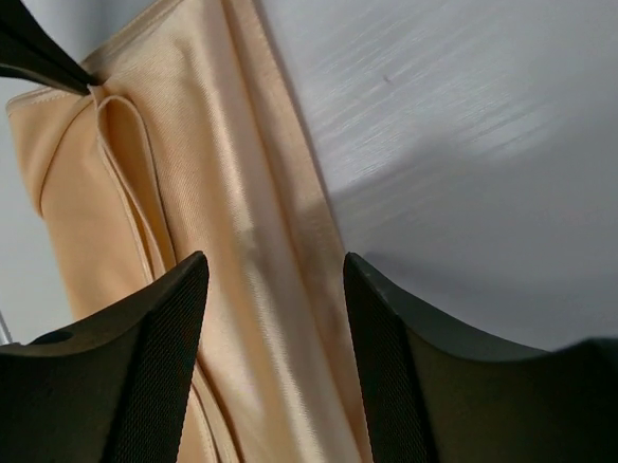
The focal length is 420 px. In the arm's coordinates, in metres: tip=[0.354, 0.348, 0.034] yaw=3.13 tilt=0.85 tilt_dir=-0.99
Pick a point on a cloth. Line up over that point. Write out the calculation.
Cloth: at (181, 156)
Where the gripper would land: (301, 245)
Error right in the image ≈ -0.058 m
Error up in the image ≈ 0.032 m
Image right, in the arm's axes = (cos(yaw), sin(yaw)) = (cos(3.13), sin(3.13)) = (-1.000, 0.012)
Image up, in the arm's axes = (-sin(yaw), cos(yaw)) = (-0.012, -1.000)
Move = error right × image right + error up × image up = -0.058 × (-1.000, 0.012) + 0.032 × (-0.012, -1.000) = (0.058, -0.033) m
New position = tip + move = (0.354, 0.348) + (0.058, -0.033) = (0.412, 0.315) m
Length of the move = √(0.058² + (-0.033)²) = 0.067 m
Lined up before the move (within 0.02 m)? 0.067 ≥ 0.02, so no
